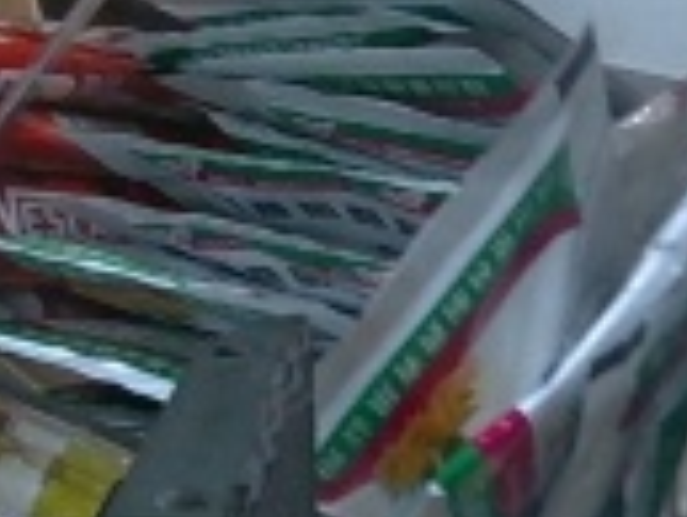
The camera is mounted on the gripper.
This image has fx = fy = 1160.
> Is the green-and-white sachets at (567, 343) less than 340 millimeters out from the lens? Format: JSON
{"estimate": true}
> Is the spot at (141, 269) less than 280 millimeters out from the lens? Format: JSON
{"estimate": true}
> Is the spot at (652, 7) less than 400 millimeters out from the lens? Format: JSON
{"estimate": true}
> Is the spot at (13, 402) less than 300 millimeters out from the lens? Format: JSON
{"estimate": true}
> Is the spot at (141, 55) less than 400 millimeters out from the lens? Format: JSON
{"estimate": true}
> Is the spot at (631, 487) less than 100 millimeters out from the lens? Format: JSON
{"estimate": false}
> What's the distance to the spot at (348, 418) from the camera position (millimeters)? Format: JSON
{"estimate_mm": 142}
